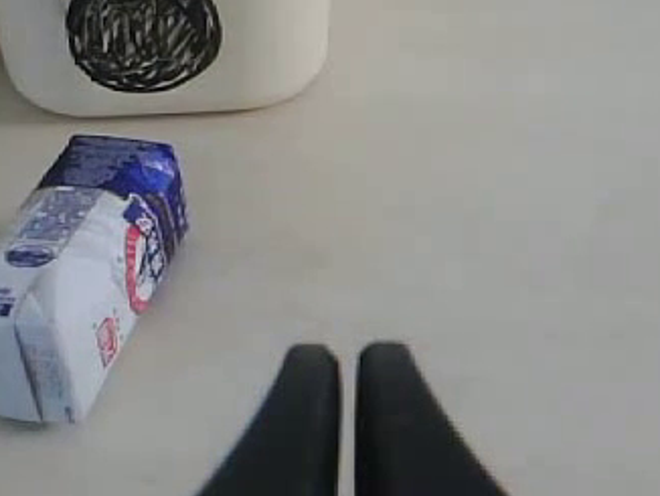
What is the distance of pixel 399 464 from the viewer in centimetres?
9.0

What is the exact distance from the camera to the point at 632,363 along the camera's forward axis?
359 mm

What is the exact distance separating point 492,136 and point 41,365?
23.7cm

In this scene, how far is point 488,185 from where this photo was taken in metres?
0.438

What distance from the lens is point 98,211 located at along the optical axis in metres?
0.352

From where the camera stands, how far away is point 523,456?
330 mm

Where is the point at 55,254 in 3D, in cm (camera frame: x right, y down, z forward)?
(-8.9, 0.2, 33.2)

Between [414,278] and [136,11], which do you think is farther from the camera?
[136,11]

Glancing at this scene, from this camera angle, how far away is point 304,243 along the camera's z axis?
1.344 ft

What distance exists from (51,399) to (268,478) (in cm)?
26.2

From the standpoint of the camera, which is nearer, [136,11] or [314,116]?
[136,11]

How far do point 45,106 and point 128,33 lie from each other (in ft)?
0.211

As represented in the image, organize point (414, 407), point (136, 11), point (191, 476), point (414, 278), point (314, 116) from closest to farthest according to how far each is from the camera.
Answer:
point (414, 407) → point (191, 476) → point (414, 278) → point (136, 11) → point (314, 116)

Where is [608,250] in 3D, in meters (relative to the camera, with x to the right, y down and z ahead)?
(0.113, 0.001, 0.405)

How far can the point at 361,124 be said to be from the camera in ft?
1.562

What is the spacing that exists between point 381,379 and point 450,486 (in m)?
0.023

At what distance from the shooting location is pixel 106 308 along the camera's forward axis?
13.47 inches

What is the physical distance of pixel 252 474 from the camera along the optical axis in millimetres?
88

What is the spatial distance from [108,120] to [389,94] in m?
0.138

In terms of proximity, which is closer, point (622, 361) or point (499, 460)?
point (499, 460)

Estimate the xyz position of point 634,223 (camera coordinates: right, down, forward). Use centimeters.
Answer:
(12.8, -1.0, 41.6)

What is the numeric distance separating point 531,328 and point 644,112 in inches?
6.52

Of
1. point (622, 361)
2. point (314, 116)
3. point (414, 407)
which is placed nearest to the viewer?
point (414, 407)
